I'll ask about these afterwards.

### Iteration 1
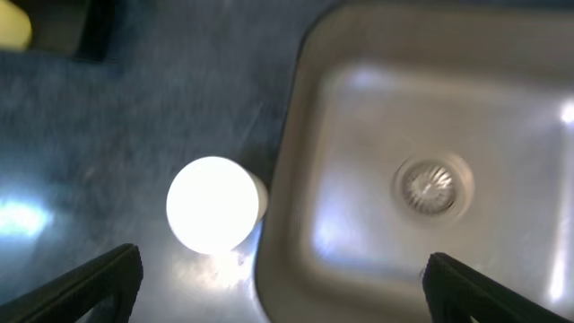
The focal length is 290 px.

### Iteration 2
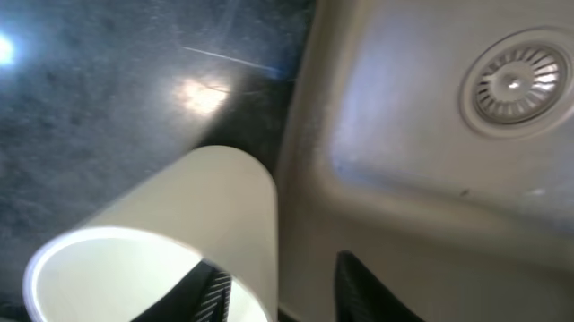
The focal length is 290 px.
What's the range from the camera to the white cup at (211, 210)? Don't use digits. One hundred one millimetres.
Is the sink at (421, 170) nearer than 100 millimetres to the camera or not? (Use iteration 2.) No.
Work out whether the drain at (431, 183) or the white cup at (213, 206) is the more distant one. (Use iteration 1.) The drain.
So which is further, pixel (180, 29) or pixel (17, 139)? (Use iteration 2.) Pixel (17, 139).
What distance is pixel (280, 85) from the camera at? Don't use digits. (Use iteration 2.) One hundred thirty-five millimetres.
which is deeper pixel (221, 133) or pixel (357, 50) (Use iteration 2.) Pixel (221, 133).
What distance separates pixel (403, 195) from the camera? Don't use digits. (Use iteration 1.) Two hundred eighty-six millimetres.
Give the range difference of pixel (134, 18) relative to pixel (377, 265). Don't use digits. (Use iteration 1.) Fifty-three millimetres.
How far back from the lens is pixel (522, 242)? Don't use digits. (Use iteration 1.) Two hundred seventy millimetres.
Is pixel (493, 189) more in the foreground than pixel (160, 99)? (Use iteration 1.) Yes.
